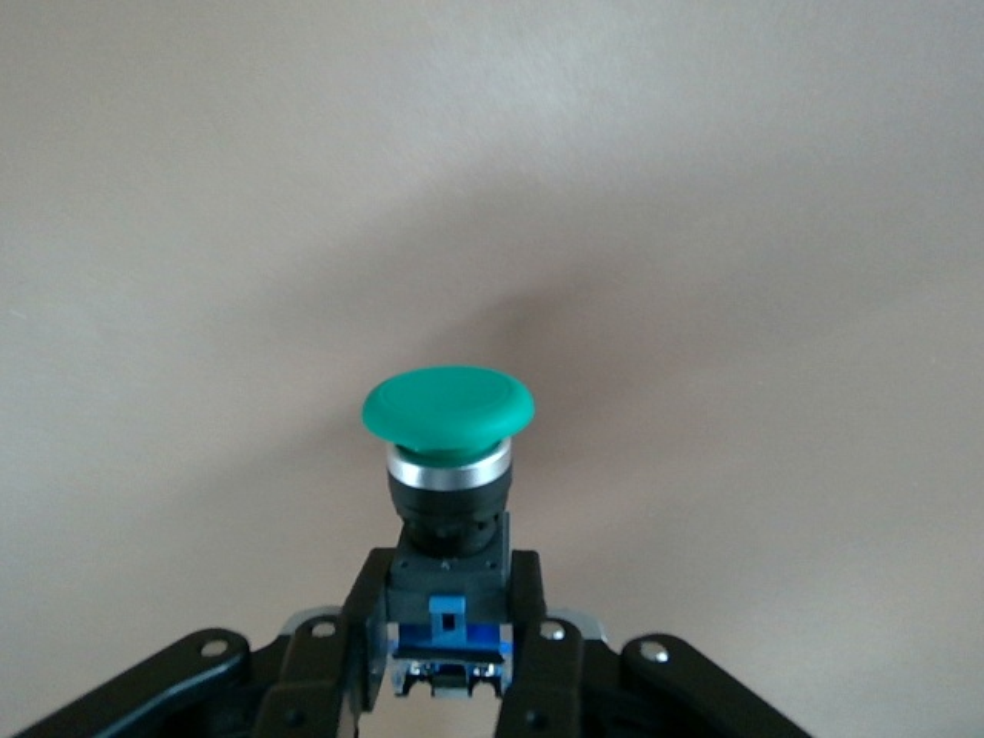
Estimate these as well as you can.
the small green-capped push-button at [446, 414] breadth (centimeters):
3.8
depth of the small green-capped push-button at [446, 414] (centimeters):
12.8
